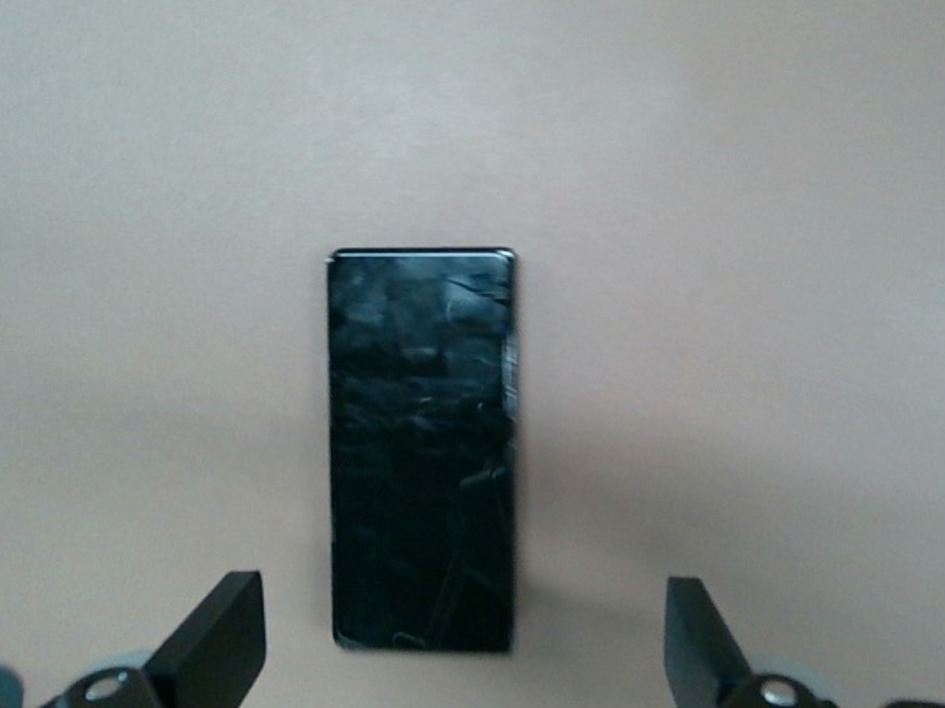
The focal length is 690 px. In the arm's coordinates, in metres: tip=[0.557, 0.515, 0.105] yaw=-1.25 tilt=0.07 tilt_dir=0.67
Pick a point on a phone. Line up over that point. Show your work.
Phone: pixel (425, 450)
Where the gripper would land: (491, 488)
Offset right in the image ~ -0.025 m
Offset up in the image ~ 0.015 m
Image right, in the arm's axes = (cos(yaw), sin(yaw)) = (cos(-1.25), sin(-1.25)) = (0.315, -0.949)
Image up, in the arm's axes = (-sin(yaw), cos(yaw)) = (0.949, 0.315)
Move = offset right * image right + offset up * image up = -0.025 * (0.315, -0.949) + 0.015 * (0.949, 0.315) = (0.006, 0.028) m
New position = tip + move = (0.557, 0.515) + (0.006, 0.028) = (0.563, 0.543) m
Length of the move = sqrt(0.006**2 + 0.028**2) = 0.029 m
Lined up before moving (within 0.02 m)? 0.029 >= 0.02, so no
